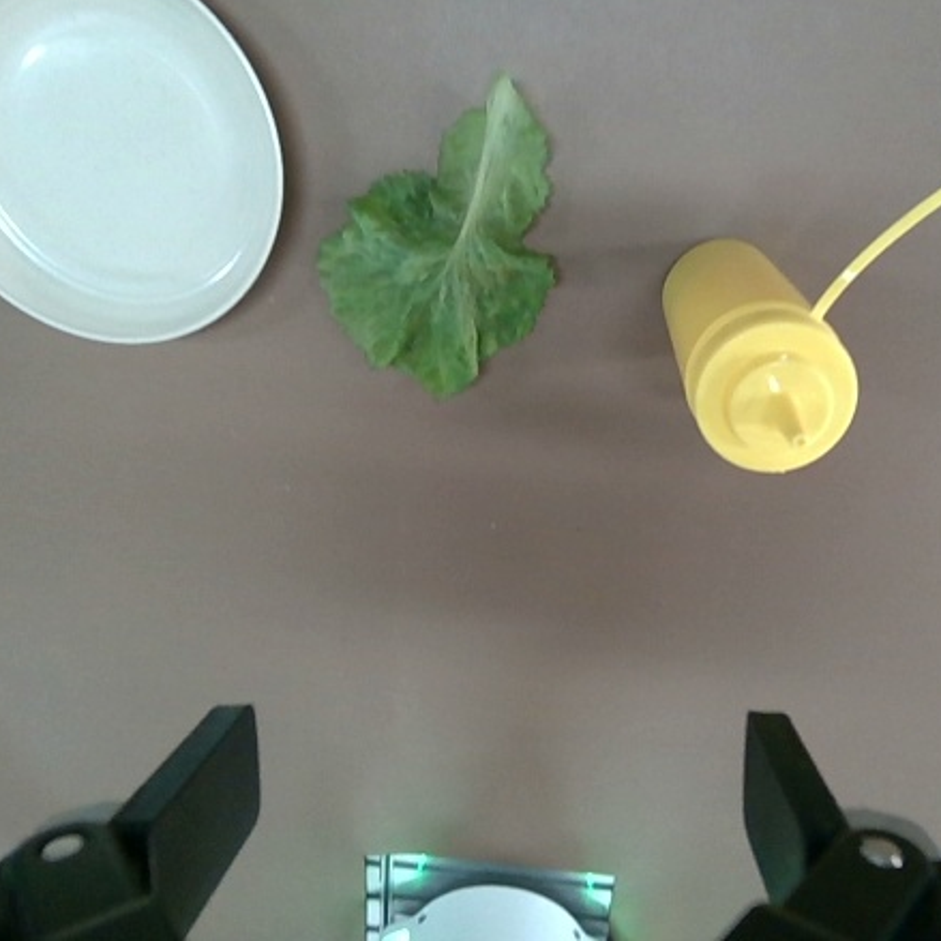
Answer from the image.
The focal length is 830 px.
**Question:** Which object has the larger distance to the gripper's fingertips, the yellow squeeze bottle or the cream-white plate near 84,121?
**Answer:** The cream-white plate.

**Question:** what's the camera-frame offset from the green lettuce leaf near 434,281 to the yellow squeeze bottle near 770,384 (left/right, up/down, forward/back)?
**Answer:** Right: 5.7 in, down: 2.5 in, back: 5.8 in.

